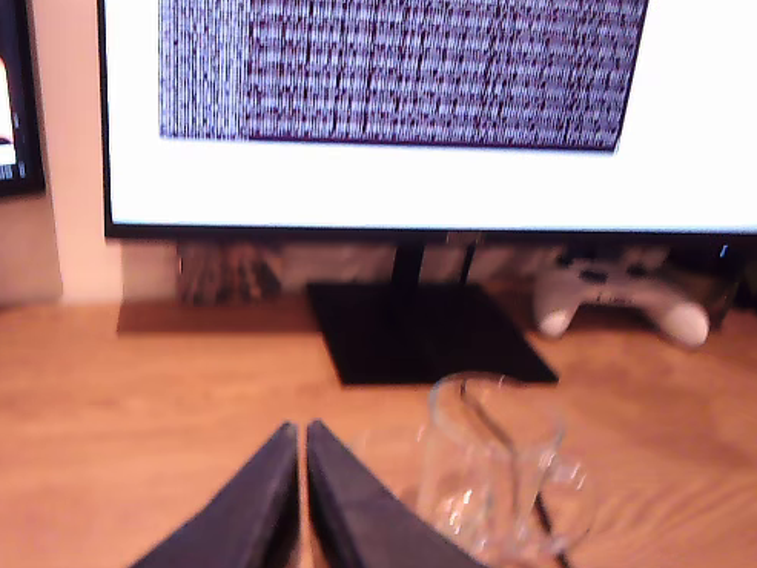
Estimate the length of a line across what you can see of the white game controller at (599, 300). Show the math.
Real size ≈ 15.3 cm
Endpoints: (535, 296), (702, 307)
Apparent size = √((702 − 535)² + (307 − 296)²) = 167 px
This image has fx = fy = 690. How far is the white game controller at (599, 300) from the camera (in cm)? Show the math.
Depth = focal length × real size / apparent size = 690 × 15.3 / 167 = 63.2 cm
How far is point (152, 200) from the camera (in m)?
0.499
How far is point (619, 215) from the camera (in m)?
0.563
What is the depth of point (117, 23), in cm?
44.7
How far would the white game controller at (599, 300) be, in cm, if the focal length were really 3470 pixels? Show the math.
Depth = focal length × real size / apparent size = 3470 × 15.3 / 167 = 317.9 cm
